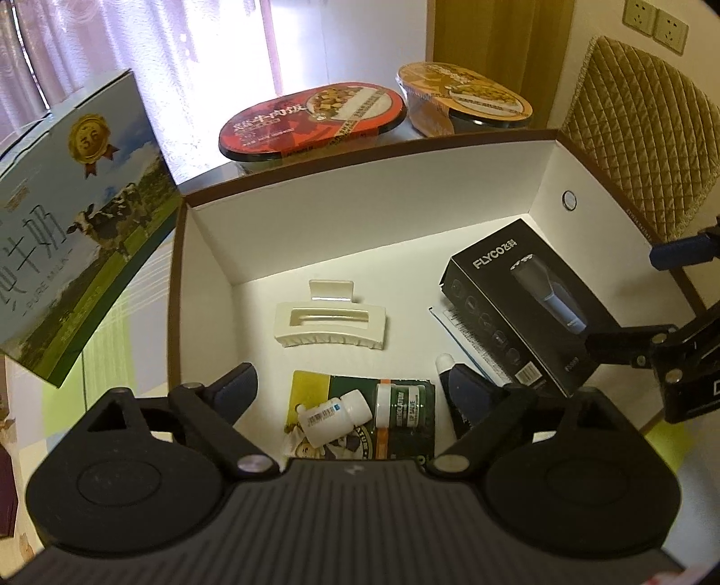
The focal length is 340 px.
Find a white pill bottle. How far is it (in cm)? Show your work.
Pixel: (335, 416)
Opposite edges: (301, 430), (367, 402)
Apparent size = √((367 - 301)² + (430 - 402)²) = 72 px
Real size ≈ 4.8 cm
Distance from the camera = focal length × real size / apparent size = 340 × 4.8 / 72 = 22.7 cm
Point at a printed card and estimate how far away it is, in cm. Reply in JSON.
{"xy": [314, 386], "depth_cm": 24.5}
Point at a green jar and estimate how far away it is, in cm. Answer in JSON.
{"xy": [400, 405], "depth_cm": 21.2}
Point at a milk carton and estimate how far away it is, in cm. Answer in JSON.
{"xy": [72, 234], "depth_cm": 22.5}
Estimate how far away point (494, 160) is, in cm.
26.6
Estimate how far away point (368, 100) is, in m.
0.334
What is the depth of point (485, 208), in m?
0.318
